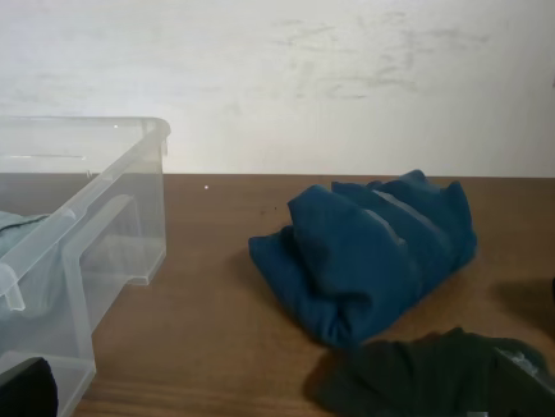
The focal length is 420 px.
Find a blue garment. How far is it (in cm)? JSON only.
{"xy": [379, 237], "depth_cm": 30.5}
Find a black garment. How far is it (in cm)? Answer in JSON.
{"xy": [399, 381], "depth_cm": 25.6}
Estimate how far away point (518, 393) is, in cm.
7.3
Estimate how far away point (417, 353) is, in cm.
26.9
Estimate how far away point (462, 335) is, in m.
0.282
